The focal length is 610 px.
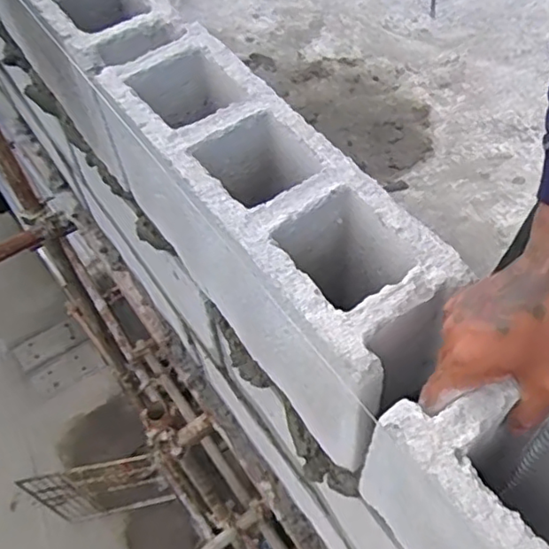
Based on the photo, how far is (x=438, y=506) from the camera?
34.1 cm

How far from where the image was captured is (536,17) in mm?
1496

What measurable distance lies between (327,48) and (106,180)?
0.94 metres

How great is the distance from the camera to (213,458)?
2070 millimetres

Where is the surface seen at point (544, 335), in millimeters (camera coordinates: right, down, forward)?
(146, 33, 323)

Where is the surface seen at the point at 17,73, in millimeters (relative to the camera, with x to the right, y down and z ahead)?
(-352, -278, 846)

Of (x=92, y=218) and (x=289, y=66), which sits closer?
(x=92, y=218)

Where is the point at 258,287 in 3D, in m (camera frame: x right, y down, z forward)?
(-0.011, 0.009, 0.450)

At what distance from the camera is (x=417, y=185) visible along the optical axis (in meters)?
1.22

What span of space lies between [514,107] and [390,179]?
14.35 inches

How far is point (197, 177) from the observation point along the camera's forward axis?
1.536ft

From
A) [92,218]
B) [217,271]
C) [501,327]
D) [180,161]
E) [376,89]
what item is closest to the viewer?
[501,327]

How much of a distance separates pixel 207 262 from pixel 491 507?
31.8cm

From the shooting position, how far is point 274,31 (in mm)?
1521

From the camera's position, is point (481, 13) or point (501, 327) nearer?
point (501, 327)

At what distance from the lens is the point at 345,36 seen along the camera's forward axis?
4.921 feet

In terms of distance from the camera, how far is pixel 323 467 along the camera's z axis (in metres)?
0.54

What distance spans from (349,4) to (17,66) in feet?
3.28

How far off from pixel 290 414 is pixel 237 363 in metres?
0.08

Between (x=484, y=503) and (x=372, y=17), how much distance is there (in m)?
1.46

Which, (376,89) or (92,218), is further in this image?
(376,89)

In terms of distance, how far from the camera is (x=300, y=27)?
152.8 cm

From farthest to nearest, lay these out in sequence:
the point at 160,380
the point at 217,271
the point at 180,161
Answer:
1. the point at 160,380
2. the point at 217,271
3. the point at 180,161
